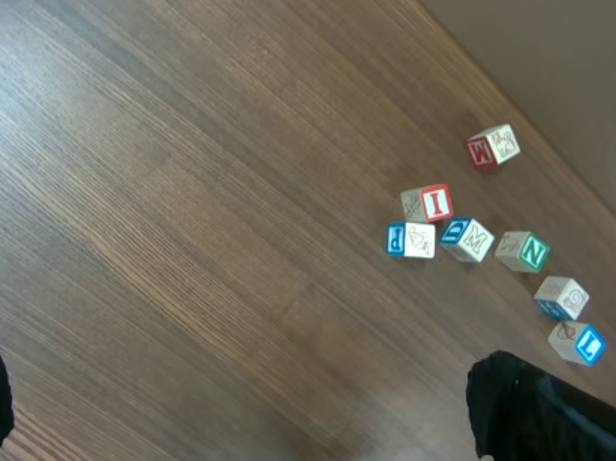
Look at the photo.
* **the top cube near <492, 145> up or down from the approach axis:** Down.
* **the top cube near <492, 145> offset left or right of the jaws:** Right by 0.230 m.
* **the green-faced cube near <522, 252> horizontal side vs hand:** Right.
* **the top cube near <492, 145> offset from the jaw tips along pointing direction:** 0.368 m.
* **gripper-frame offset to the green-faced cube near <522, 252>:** Right by 0.259 m / down by 0.169 m / forward by 0.324 m.
